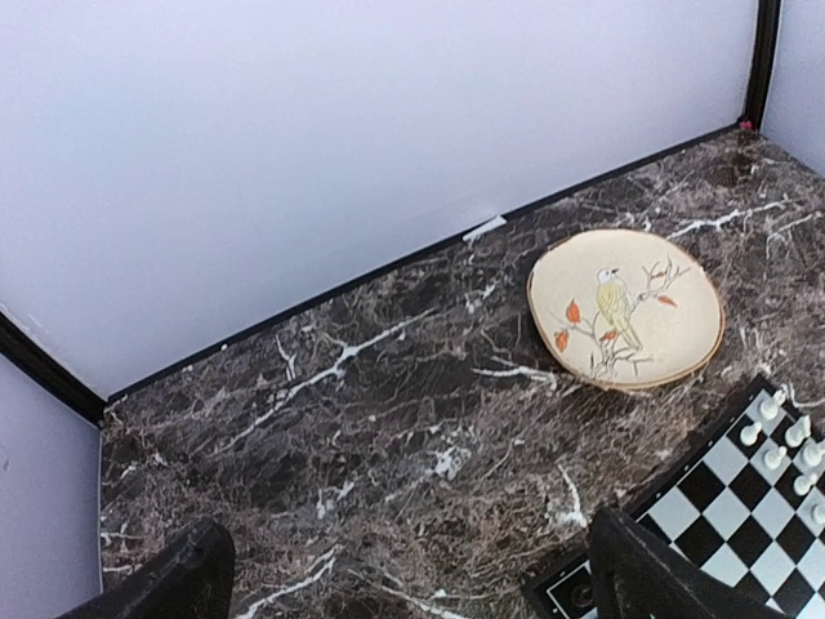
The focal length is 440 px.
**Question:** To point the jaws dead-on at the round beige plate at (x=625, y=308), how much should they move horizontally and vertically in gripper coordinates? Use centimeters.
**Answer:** Right by 21.6 cm, then down by 7.2 cm.

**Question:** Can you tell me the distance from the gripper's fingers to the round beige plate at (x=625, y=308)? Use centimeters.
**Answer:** 38.0 cm.

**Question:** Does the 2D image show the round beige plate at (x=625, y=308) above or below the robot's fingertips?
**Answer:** Above.

